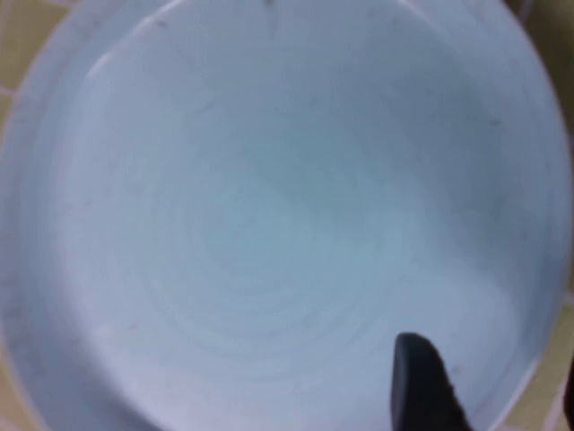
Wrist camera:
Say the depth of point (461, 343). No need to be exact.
0.18 m
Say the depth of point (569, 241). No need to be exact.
0.17 m
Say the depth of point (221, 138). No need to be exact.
0.20 m
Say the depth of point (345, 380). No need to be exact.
0.19 m
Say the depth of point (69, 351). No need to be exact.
0.22 m
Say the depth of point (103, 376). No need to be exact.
0.22 m
